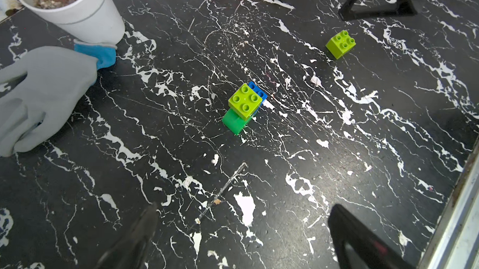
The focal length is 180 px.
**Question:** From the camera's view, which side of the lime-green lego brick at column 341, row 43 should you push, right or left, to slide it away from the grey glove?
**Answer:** left

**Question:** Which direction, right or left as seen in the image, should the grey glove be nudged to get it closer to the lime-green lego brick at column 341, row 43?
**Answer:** right

